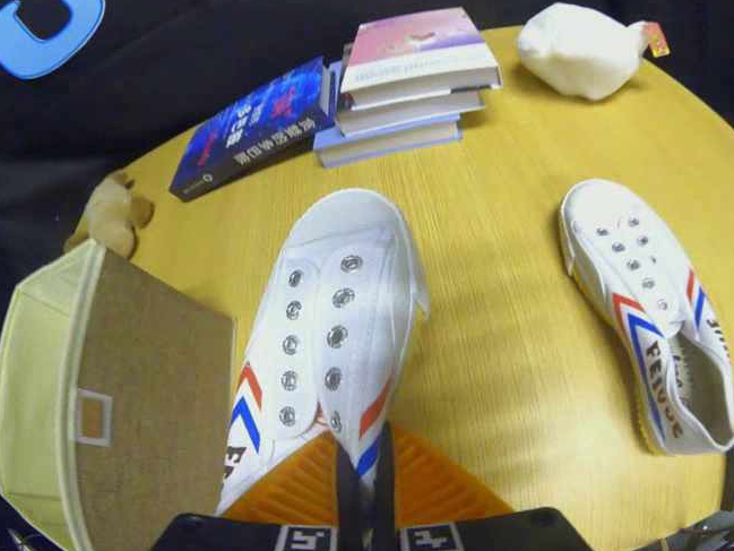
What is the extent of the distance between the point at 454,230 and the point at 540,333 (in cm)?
12.9

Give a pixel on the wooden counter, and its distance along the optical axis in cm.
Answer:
(517, 356), 24.5 cm

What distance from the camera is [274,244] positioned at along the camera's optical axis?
387mm

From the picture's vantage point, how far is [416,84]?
314 mm

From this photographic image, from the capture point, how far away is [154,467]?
19.6cm

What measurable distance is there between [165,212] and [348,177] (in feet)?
1.02

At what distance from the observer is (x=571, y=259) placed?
24.8 centimetres

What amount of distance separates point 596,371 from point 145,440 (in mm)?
319

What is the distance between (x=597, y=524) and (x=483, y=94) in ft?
1.72

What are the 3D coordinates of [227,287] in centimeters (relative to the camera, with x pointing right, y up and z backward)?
(-14.9, -1.5, -38.0)

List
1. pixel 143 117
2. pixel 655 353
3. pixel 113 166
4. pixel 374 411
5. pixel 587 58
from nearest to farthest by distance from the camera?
1. pixel 374 411
2. pixel 655 353
3. pixel 587 58
4. pixel 143 117
5. pixel 113 166

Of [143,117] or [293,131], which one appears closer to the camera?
[293,131]

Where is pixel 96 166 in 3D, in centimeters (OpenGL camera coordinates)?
(-69.6, 32.4, -73.3)

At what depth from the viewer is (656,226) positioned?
8.27 inches

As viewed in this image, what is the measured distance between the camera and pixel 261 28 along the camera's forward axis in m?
0.53

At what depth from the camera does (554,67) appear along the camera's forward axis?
0.31 meters

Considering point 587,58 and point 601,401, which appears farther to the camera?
point 587,58

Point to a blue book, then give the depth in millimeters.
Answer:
(252, 130), 416 millimeters

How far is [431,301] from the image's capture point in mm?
294
